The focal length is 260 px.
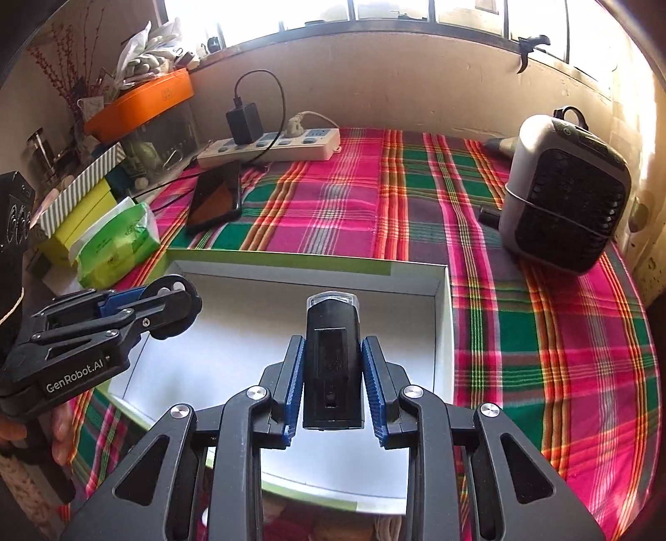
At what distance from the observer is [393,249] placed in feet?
0.71

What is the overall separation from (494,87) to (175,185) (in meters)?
0.61

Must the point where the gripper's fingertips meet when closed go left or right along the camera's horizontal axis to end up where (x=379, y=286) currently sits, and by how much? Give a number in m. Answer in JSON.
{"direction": "right", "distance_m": 0.034}

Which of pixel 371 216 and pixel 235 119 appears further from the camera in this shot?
pixel 235 119

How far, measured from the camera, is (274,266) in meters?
0.19

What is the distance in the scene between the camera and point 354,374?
0.10 meters

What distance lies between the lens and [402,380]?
0.09 meters

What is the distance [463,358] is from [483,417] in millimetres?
100

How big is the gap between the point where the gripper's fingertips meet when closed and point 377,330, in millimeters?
51

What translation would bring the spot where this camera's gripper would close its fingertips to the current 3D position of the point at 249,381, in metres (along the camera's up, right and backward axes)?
(-0.033, -0.057, -0.029)

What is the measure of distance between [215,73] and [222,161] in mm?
250

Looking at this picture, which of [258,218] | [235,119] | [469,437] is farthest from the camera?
[235,119]

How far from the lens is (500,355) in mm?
146

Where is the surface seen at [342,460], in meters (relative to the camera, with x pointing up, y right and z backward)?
(-0.105, 0.006, -0.121)

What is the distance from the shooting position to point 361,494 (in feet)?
0.35

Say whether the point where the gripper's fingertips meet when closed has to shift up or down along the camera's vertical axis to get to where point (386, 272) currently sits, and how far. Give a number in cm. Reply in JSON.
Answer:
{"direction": "up", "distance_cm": 4.1}

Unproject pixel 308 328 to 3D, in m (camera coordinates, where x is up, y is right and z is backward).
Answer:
(-0.024, -0.011, -0.121)

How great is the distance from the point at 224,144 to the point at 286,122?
0.14m

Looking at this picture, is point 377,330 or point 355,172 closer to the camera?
point 377,330

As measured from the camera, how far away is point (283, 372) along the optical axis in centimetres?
9.3

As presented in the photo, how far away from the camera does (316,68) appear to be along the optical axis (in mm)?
357

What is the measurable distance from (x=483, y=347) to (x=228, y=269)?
0.692 ft

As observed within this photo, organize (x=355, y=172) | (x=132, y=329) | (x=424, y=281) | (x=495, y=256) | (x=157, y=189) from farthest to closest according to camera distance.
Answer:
(x=157, y=189), (x=355, y=172), (x=495, y=256), (x=424, y=281), (x=132, y=329)

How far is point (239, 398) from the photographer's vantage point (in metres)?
0.07

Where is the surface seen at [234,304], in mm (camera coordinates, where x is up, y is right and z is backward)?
(-20, -79, -200)

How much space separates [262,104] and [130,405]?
0.55 meters
